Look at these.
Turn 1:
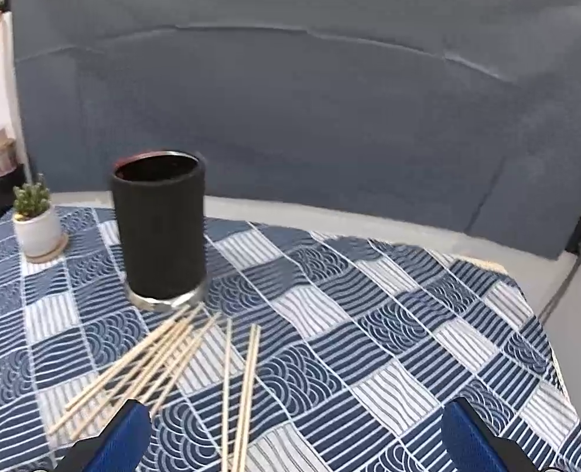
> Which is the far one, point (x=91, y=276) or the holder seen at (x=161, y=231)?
Point (x=91, y=276)
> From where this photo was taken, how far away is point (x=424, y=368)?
Approximately 0.379 m
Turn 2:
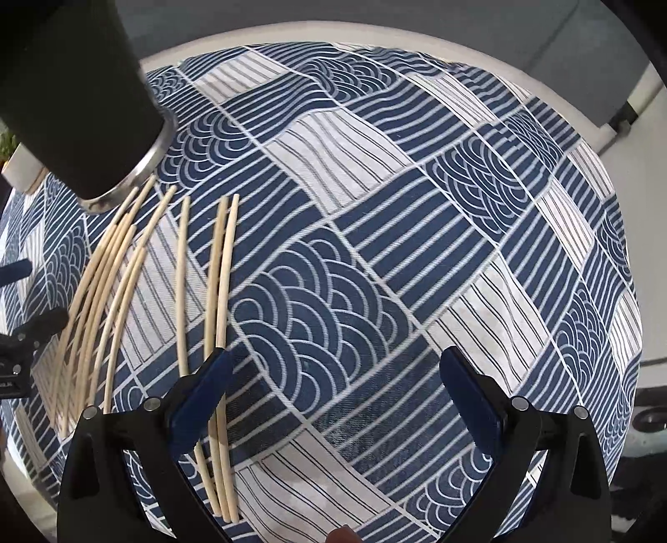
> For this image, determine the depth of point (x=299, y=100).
Approximately 0.165 m
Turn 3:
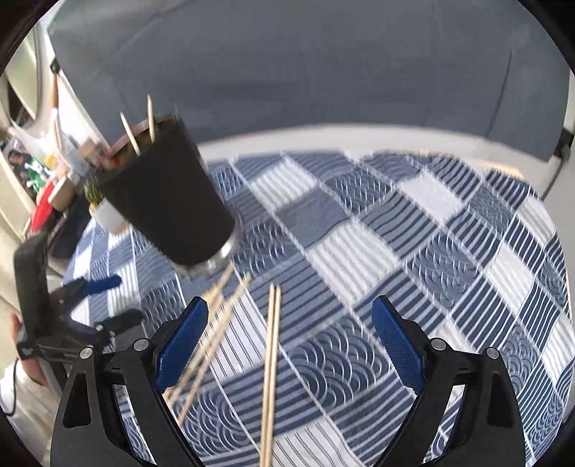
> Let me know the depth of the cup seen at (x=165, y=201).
Approximately 0.170 m
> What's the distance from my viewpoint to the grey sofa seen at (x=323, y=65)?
Approximately 0.261 m
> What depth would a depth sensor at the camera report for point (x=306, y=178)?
Approximately 0.304 m
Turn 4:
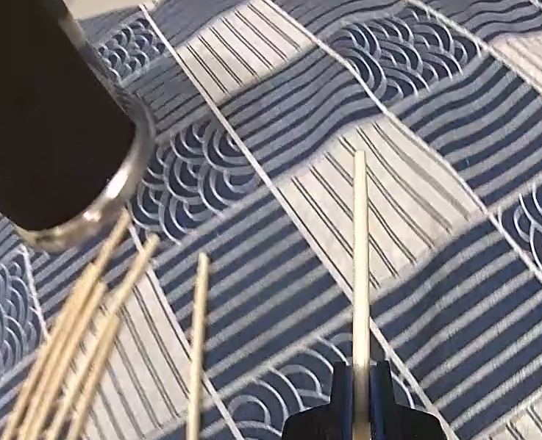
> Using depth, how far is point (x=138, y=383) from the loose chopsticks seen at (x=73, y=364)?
Approximately 0.044 m
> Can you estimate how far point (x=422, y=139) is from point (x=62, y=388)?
Approximately 0.226 m
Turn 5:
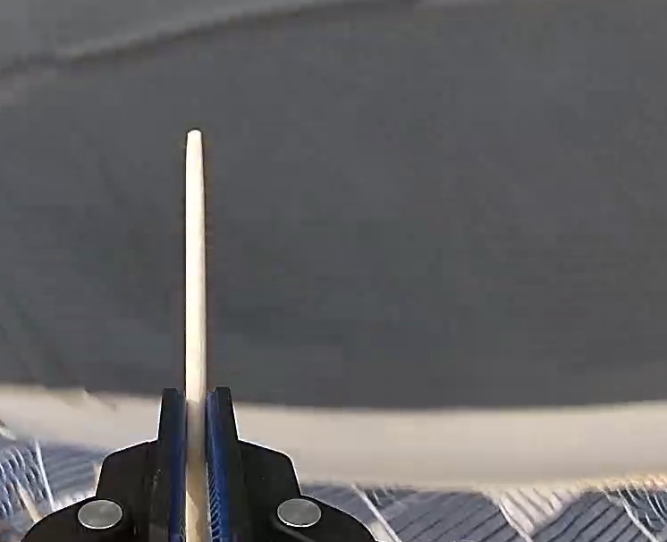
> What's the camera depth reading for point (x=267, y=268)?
Approximately 0.361 m
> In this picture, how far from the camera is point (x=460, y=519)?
Approximately 0.358 m
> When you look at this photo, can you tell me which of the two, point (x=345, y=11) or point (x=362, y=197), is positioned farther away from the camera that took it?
Point (x=362, y=197)
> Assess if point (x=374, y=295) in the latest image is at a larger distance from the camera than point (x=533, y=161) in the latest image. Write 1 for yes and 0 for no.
1
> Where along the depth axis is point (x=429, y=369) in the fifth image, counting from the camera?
Approximately 0.399 m
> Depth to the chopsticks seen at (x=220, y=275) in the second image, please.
Approximately 0.128 m
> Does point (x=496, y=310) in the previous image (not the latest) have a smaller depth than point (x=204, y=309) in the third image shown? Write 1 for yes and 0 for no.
0
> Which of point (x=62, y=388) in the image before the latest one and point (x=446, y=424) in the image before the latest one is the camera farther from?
Point (x=62, y=388) in the image before the latest one
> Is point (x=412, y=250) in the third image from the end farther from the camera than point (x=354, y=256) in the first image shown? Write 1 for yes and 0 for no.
0
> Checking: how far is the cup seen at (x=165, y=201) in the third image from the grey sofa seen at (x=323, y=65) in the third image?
Approximately 0.301 m
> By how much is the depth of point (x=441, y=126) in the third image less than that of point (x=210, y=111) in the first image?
0.284 m
